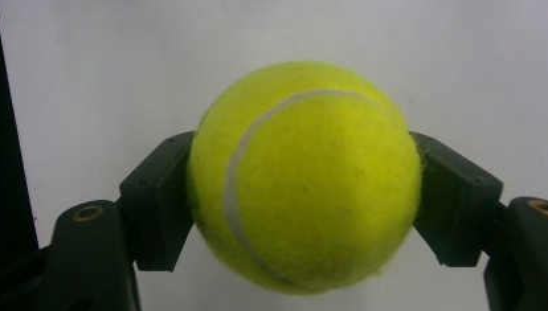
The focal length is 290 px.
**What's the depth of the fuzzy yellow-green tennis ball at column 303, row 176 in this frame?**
approx. 7cm

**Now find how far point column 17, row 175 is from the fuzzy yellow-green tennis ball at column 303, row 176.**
approx. 21cm

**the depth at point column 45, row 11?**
approx. 20cm

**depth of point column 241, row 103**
approx. 7cm

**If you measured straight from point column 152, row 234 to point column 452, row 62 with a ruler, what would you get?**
approx. 19cm

